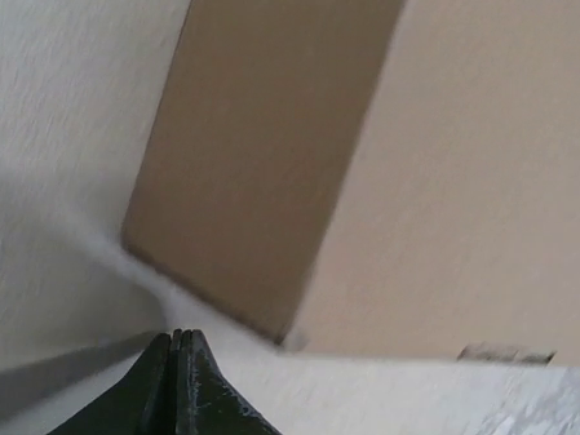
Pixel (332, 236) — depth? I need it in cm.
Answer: 9.5 centimeters
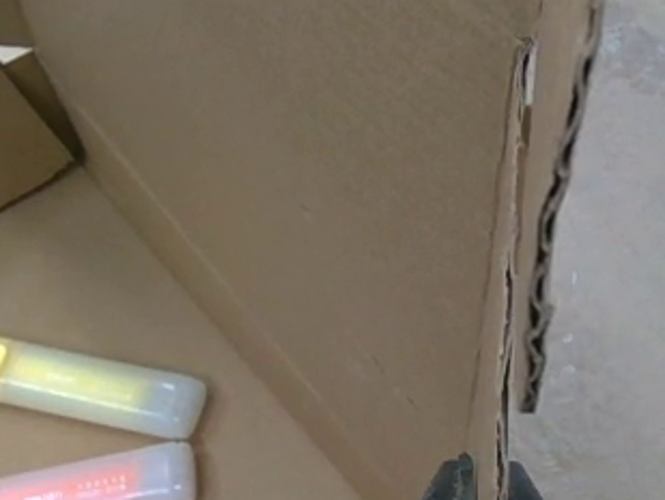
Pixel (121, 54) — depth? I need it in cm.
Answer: 26.5 centimeters
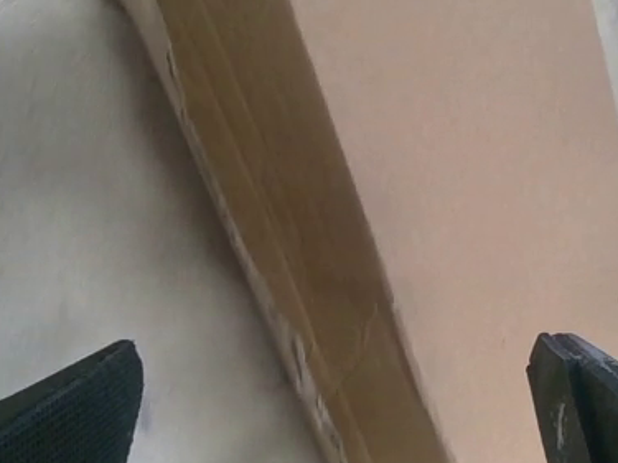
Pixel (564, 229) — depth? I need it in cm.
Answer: 27.0 centimeters
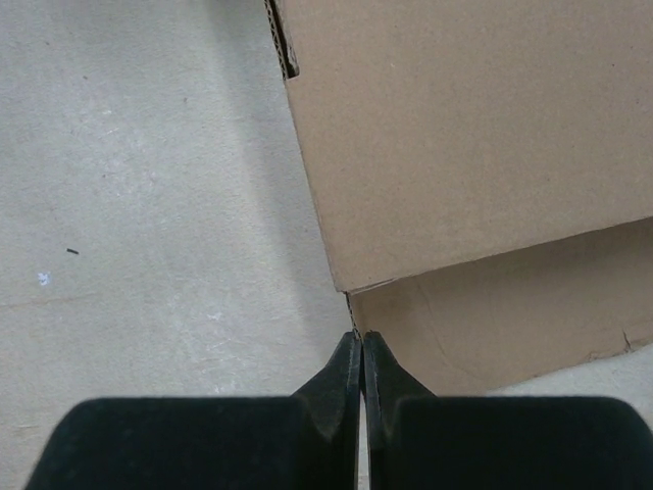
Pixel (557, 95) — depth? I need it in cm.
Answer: 12.1 centimeters
